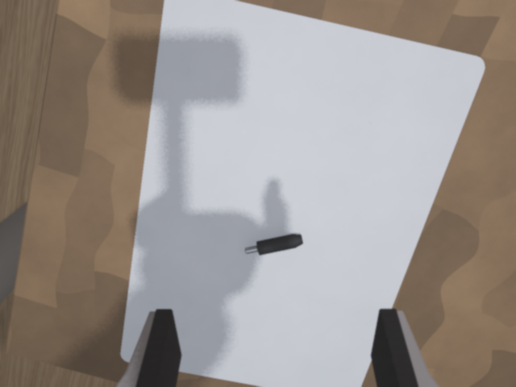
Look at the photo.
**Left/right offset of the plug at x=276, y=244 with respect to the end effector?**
right: 0.005 meters

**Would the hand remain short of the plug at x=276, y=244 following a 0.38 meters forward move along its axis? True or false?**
false

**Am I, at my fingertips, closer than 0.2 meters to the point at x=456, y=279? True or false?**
false

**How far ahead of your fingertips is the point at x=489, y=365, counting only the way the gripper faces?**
0.168 meters

